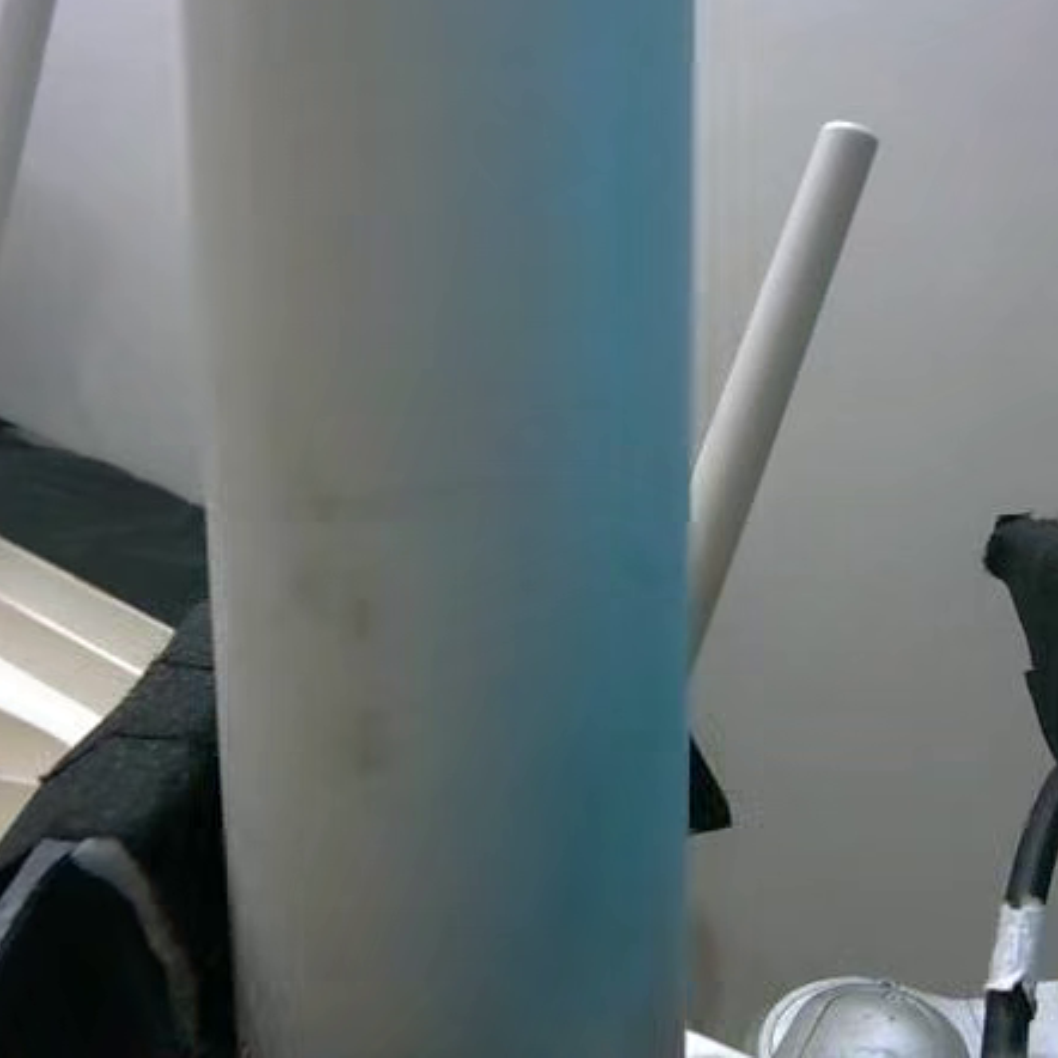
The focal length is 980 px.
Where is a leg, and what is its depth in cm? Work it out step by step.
Location: (444, 508)
Edges: (209, 483), (685, 483)
Span in pixels = 685 - 209 = 476 px
Real span ≈ 3.1 cm
Distance from the camera = focal length * real span / span in pixels = 980 * 3.1 / 476 = 6.4 cm
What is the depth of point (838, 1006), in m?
0.240
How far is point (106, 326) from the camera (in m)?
0.855
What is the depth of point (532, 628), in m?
0.061
